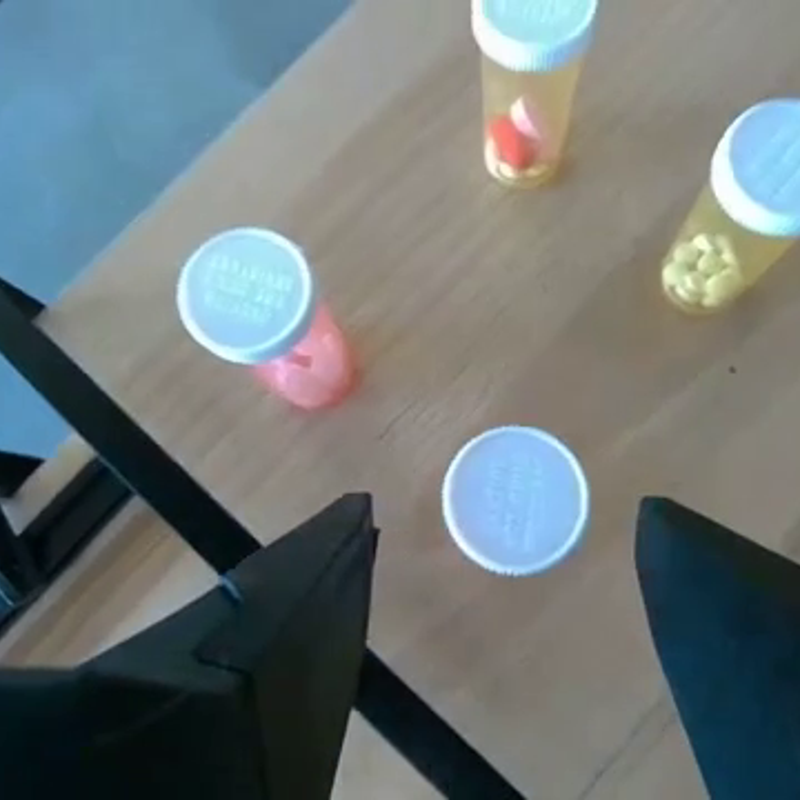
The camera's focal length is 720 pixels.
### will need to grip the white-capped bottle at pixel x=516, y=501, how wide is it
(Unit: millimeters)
26 millimeters.

